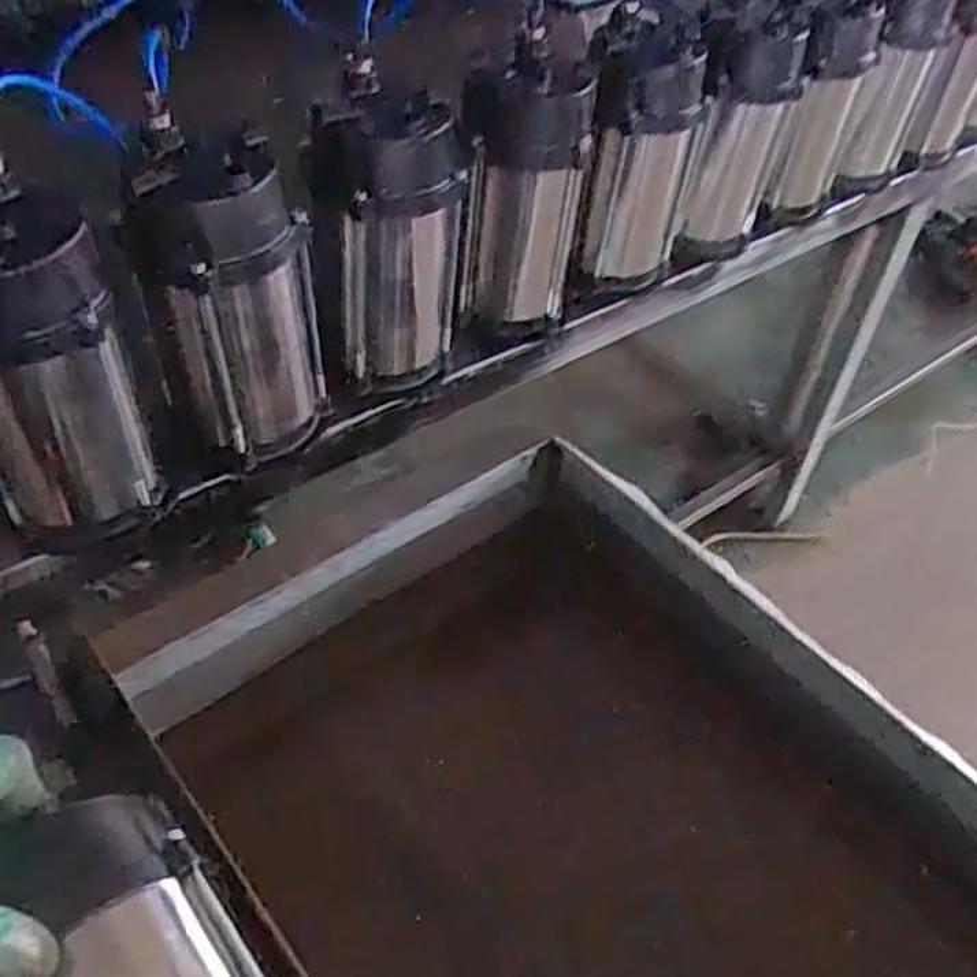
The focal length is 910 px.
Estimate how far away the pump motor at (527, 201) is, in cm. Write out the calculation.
Endpoints: (513, 67), (509, 340)
Actual size ≈ 26.3 cm
Apparent size = √((513 − 509)² + (340 − 67)²) = 273 px
Distance from the camera = focal length × actual size ÷ apparent size = 910 × 26.3 ÷ 273 = 87.7 cm
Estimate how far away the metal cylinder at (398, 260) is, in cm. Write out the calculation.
Endpoints: (377, 105), (418, 387)
Actual size ≈ 25.2 cm
Apparent size = √((418 − 377)² + (387 − 105)²) = 285 px
Distance from the camera = focal length × actual size ÷ apparent size = 910 × 25.2 ÷ 285 = 80.5 cm
